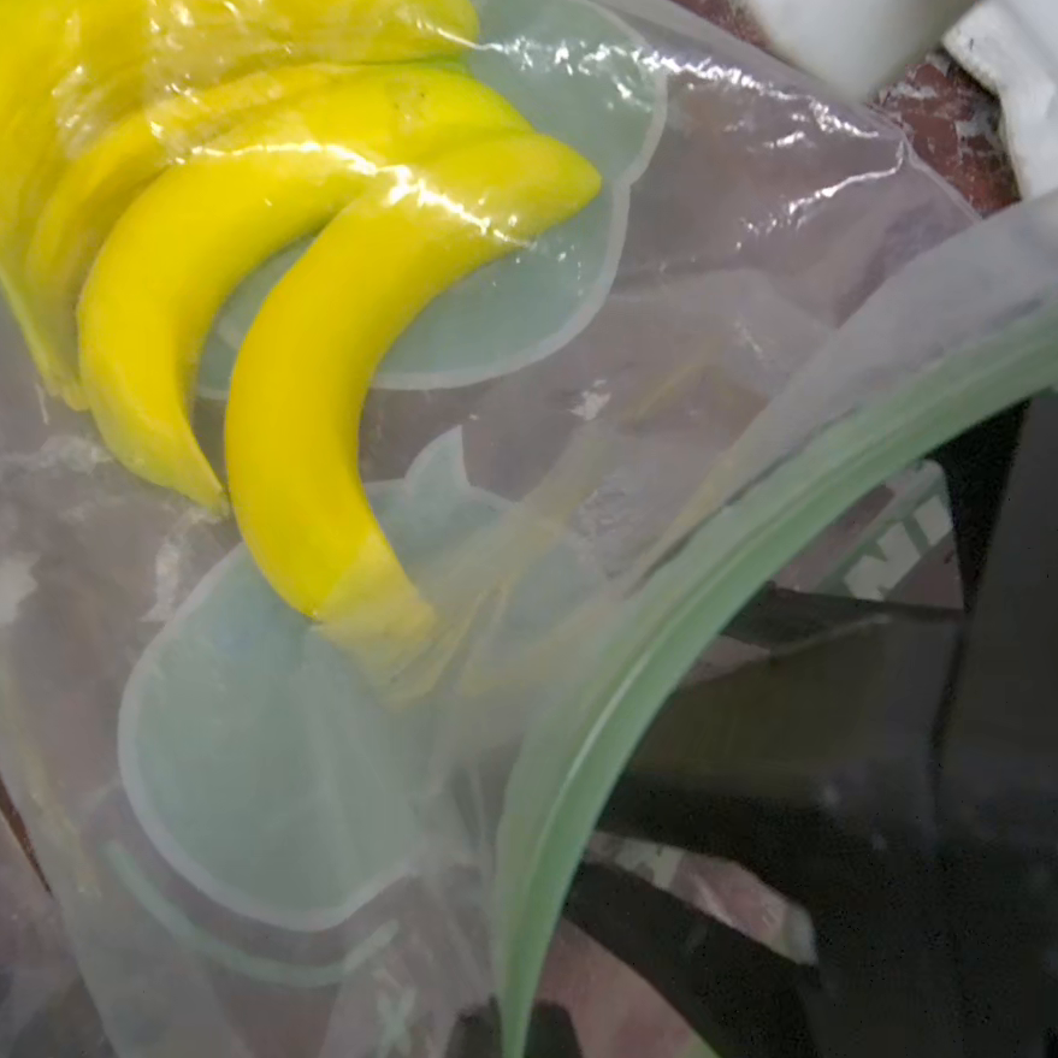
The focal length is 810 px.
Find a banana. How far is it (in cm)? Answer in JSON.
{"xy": [259, 189], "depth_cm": 20.3}
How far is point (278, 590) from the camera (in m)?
0.186
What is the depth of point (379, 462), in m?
0.207
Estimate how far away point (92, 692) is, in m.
0.184
